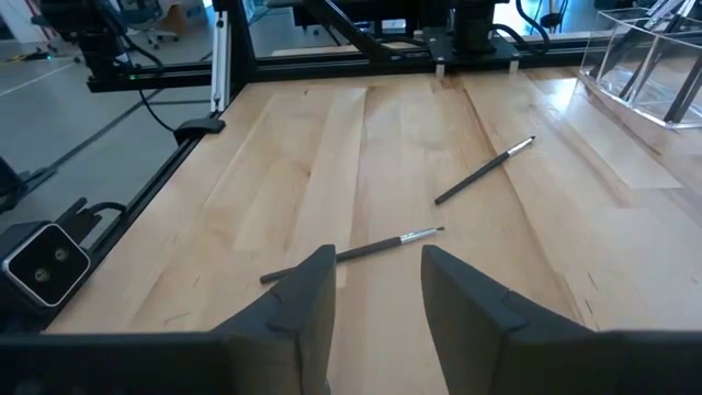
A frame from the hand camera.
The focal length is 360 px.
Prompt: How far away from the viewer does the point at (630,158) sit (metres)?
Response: 0.330

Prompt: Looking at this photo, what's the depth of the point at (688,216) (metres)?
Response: 0.267

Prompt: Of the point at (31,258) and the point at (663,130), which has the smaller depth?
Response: point at (31,258)

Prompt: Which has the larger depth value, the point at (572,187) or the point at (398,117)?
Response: point at (398,117)

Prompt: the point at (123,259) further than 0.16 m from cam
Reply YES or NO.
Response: YES

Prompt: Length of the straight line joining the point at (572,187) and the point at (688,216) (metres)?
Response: 0.078

